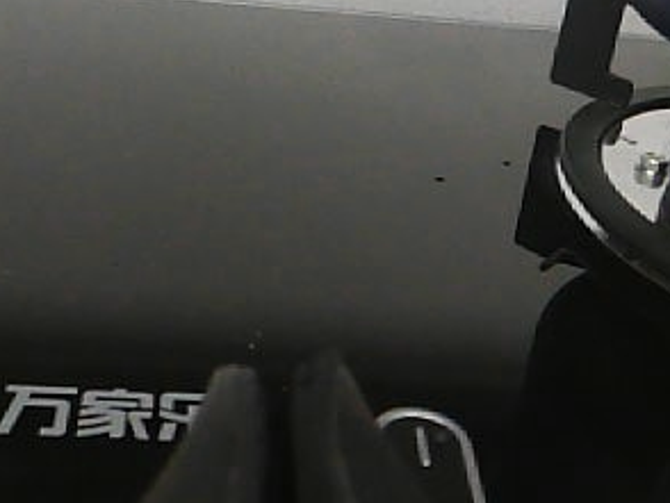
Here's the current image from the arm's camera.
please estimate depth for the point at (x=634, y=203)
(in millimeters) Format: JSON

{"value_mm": 337}

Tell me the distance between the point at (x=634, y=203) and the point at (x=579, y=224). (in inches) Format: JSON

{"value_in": 0.7}

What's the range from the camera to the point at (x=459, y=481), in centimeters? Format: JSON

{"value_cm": 18.3}

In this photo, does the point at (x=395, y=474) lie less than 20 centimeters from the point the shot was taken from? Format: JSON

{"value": true}

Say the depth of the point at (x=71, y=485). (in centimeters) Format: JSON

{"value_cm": 21.9}

